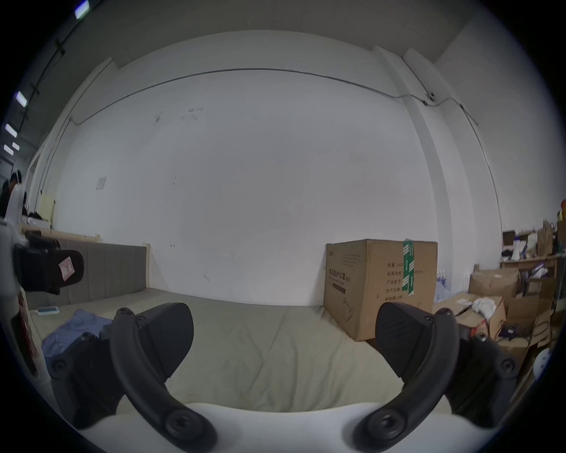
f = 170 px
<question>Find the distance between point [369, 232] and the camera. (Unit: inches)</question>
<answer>52.2 inches</answer>
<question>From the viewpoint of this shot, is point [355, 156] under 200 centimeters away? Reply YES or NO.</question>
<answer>YES</answer>
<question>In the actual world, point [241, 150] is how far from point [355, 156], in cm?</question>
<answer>106.8 centimeters</answer>
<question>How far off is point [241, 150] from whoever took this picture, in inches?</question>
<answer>53.7 inches</answer>
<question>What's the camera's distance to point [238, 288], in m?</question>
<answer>1.201 meters</answer>
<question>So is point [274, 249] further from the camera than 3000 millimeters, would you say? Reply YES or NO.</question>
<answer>NO</answer>
